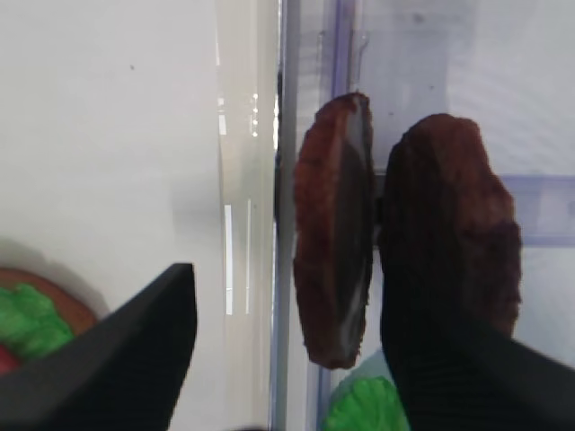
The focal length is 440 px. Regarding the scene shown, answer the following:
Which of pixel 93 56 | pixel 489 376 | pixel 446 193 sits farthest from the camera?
pixel 93 56

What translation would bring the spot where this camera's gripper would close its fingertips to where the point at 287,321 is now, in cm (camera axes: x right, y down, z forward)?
(-0.1, 3.5, 9.7)

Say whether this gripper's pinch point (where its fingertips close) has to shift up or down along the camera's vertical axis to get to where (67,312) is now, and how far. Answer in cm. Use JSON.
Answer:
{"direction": "down", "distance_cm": 2.3}

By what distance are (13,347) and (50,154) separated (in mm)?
83

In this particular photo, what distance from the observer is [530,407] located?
5.6 centimetres

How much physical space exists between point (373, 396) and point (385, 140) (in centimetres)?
12.2

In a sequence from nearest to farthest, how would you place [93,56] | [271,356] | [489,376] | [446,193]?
[489,376] < [446,193] < [93,56] < [271,356]

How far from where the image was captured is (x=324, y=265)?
115 millimetres

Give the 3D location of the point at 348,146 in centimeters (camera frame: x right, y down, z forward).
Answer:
(1.7, -1.6, 12.5)

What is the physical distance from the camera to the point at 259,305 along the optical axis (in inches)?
8.37

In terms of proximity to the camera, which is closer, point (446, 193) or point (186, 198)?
point (446, 193)

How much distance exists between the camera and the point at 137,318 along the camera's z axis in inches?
3.43

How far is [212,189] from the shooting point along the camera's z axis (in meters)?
0.20

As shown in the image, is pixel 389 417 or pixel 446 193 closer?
pixel 446 193

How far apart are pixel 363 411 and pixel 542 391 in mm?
173

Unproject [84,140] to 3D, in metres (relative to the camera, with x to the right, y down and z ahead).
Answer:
(-0.089, -0.027, 0.192)

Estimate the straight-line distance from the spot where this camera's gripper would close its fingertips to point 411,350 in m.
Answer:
0.04

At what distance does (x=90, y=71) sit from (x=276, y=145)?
0.275 ft

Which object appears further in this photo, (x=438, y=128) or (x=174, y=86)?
(x=174, y=86)

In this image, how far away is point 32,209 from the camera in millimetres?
197

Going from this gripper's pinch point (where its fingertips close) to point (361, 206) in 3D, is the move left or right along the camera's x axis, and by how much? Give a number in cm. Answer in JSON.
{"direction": "right", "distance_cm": 2.5}

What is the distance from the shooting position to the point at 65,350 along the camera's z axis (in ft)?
0.25

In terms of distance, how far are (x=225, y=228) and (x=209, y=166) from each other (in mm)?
30

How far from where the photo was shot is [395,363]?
110 mm

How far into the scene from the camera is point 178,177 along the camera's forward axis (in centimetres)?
19.8

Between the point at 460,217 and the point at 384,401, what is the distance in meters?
0.13

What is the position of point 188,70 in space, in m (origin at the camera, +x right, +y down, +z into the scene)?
(-0.043, -0.056, 0.187)
